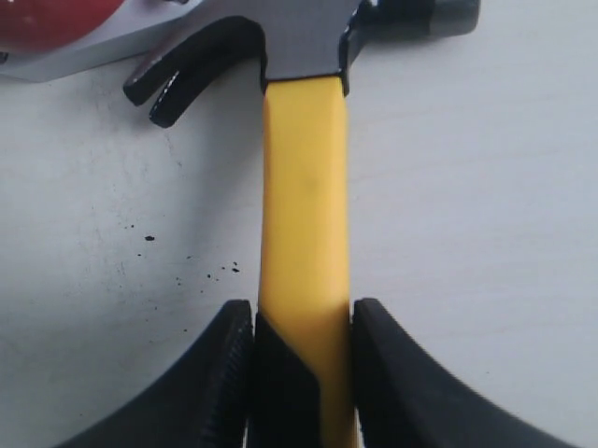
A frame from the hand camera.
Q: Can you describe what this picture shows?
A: A claw hammer with a yellow and black handle is seen over a pale surface, with two dark gripper fingers at its handle and part of a shiny red object in the top left corner.
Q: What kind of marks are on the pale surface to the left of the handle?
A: Small dark specks
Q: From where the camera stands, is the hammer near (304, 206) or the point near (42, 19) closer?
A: the hammer
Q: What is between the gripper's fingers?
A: The hammer's handle
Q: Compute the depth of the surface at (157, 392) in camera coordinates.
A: 3.0 inches
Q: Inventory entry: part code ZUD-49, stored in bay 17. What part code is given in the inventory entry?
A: The part code is ZUD-49.
